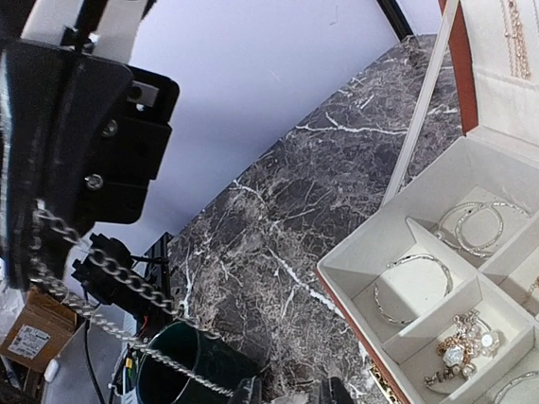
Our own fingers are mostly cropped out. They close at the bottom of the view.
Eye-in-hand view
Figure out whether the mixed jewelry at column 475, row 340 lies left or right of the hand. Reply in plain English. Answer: For alignment with the mixed jewelry at column 475, row 340, the direction of travel is right.
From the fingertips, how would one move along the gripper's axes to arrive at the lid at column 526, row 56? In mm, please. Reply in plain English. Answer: In the tool frame, the lid at column 526, row 56 is offset from the fingertips by 158mm right, 123mm up and 128mm forward.
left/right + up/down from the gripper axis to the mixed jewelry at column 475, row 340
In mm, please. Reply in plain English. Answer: The sideways and vertical offset from the gripper's axis to the mixed jewelry at column 475, row 340 is 124mm right and 61mm down.
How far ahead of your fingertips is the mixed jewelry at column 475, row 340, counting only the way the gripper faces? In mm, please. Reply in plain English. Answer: The along-axis distance from the fingertips to the mixed jewelry at column 475, row 340 works out to 72mm.
